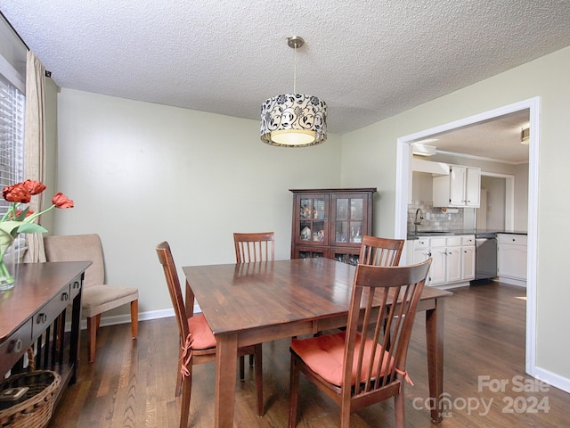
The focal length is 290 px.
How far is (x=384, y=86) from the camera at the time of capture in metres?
2.59

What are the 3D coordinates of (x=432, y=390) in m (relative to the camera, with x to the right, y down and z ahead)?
(0.84, 1.00, 1.62)

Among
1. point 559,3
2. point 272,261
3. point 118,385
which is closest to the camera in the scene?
point 559,3

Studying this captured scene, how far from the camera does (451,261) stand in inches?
177

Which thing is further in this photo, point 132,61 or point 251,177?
point 251,177

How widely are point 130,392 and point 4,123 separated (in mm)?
2060

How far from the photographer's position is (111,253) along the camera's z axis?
117 inches

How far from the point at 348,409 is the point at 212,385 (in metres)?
1.12

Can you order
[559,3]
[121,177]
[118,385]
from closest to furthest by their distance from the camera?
[559,3] → [118,385] → [121,177]

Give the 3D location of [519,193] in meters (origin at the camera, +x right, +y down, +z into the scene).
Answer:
(4.77, -0.41, 5.80)

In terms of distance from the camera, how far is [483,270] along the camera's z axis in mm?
4902

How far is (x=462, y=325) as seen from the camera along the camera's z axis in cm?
306

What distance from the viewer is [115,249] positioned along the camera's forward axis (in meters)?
2.99

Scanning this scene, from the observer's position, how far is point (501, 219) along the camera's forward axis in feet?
19.6

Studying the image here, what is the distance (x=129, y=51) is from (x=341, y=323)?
7.66 feet

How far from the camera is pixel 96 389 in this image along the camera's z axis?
1.88 meters

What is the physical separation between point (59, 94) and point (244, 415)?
10.6 feet

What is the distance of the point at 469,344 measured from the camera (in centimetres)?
260

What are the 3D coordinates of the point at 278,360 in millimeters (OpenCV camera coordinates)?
(-54, 1183, 2307)

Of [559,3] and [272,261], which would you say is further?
[272,261]

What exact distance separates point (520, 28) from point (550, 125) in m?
0.73

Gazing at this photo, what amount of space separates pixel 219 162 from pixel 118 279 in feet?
5.52

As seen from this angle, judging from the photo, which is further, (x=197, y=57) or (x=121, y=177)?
(x=121, y=177)
